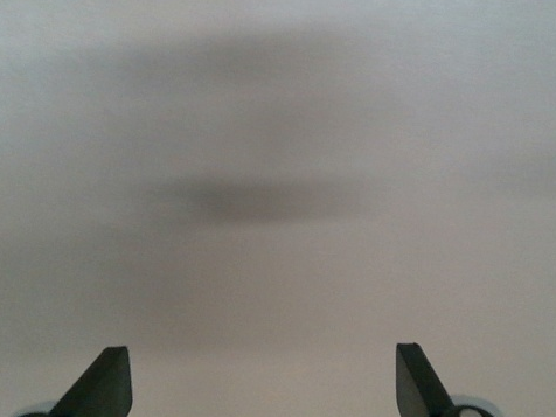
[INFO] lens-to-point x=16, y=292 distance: 41.9 cm.
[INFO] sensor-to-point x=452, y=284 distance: 35.7 cm.
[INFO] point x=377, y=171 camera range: 32.8 cm.
